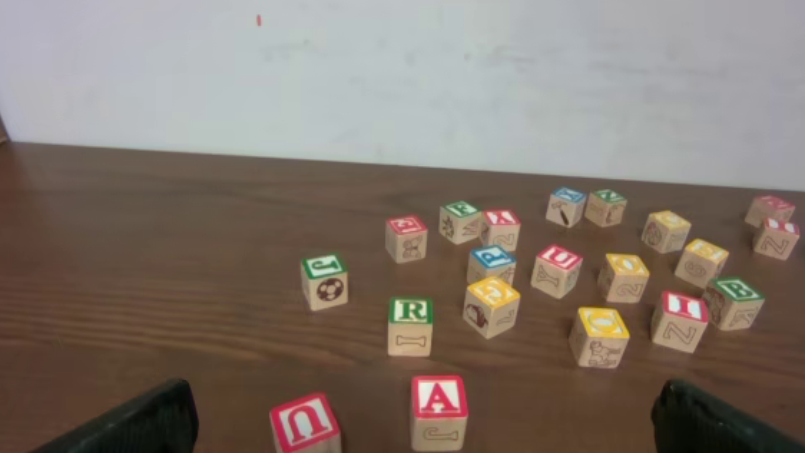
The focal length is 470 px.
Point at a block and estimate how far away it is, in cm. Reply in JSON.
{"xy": [305, 426], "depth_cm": 24.2}
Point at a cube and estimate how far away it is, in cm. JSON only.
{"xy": [598, 340], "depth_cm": 31.6}
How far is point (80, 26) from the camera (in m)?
0.543
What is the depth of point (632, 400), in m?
0.306
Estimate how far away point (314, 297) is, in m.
0.355
